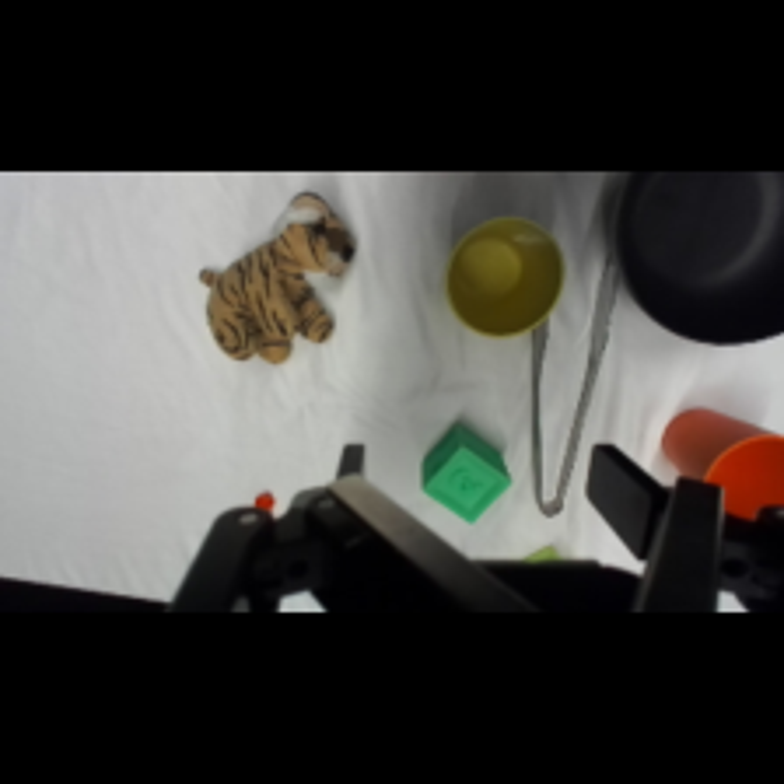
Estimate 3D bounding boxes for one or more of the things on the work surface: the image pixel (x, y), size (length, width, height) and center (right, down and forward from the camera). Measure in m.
- yellow cup: [505, 278]; [0.087, 0.084, 0.038]; [0.090, -0.092, 0.344] m
- tiger plush toy: [264, 302]; [0.145, 0.102, 0.020]; [-0.092, -0.086, 0.363] m
- light green object: [463, 474]; [0.066, 0.065, 0.048]; [0.066, 0.071, 0.393] m

